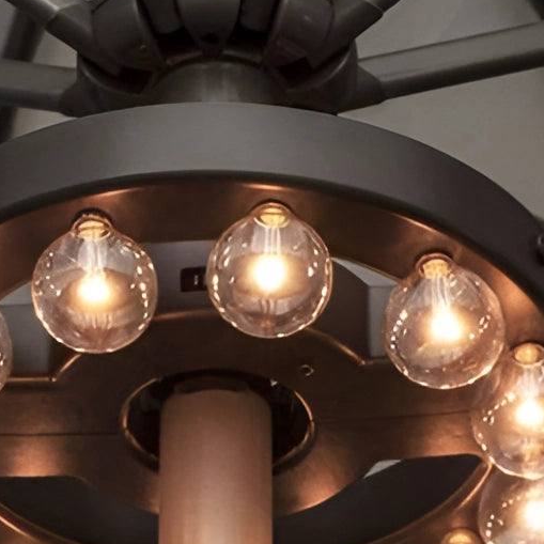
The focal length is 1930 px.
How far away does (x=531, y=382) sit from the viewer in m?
2.20

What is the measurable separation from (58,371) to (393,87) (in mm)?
534

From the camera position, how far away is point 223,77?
7.12 ft

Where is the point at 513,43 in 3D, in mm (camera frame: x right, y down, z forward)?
(291, -275, 2360)

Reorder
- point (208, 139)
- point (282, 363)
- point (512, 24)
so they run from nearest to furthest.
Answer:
point (208, 139)
point (282, 363)
point (512, 24)

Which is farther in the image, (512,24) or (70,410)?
(512,24)

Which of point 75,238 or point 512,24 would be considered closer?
point 75,238

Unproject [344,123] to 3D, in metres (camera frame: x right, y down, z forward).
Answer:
(0.07, -0.15, 2.00)

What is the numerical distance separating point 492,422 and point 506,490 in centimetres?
23

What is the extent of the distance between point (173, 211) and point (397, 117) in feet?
4.76

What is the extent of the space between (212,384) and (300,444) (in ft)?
0.56

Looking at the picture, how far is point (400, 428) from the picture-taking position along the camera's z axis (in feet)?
7.78

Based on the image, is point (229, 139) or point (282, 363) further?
point (282, 363)

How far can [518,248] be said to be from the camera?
2092 millimetres

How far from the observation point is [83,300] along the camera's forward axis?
201 centimetres

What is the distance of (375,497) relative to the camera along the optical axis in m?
2.63

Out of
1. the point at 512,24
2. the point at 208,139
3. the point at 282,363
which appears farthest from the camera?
the point at 512,24

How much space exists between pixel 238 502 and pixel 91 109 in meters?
0.50

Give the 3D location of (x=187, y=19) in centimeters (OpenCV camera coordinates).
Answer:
(-9, -27, 213)

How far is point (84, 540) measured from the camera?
2.64m

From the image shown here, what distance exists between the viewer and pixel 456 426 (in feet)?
7.75

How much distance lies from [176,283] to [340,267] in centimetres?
24

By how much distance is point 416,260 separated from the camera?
2075 mm
